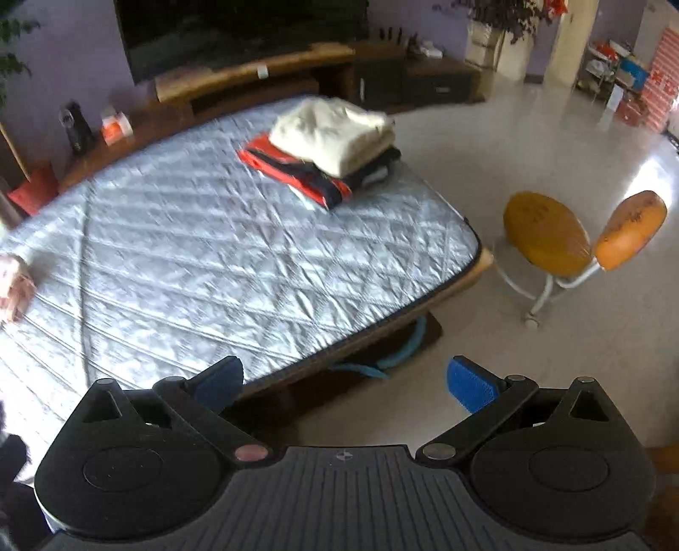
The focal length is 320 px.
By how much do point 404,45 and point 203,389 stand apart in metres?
1.99

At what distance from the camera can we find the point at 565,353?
75.6 cm

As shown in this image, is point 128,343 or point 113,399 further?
point 128,343

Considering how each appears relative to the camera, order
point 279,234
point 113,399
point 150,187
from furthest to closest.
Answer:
point 150,187 → point 279,234 → point 113,399

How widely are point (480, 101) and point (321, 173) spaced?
1837 mm

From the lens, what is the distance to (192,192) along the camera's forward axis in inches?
20.34

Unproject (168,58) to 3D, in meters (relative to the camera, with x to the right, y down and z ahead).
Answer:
(-0.680, -0.887, 0.829)

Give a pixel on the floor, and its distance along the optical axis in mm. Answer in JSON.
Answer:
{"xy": [488, 170], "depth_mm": 1219}

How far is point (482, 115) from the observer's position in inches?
60.82

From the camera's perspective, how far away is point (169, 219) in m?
0.48

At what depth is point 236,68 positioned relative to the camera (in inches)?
36.96

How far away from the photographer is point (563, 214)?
732 mm

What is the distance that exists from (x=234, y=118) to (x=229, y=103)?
0.43 m

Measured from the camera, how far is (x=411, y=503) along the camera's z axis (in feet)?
0.15

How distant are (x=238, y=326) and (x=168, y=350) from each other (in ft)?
0.33

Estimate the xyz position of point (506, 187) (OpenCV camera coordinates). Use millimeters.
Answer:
(674, -427, 1163)

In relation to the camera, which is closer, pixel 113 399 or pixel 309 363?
pixel 113 399

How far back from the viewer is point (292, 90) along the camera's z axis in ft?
3.46
